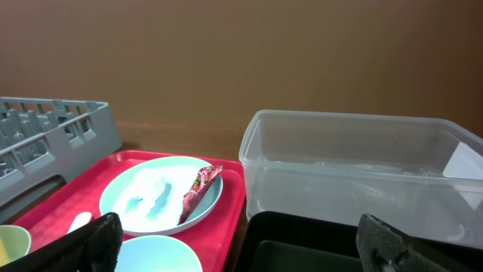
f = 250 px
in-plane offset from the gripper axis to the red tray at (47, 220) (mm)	280 left / 188 down
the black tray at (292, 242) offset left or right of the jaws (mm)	66 right
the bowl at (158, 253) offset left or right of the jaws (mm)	87 left
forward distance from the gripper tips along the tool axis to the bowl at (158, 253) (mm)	112
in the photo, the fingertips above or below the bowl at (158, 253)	above
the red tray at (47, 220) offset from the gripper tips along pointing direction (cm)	19.6
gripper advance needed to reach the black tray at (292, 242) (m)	0.151
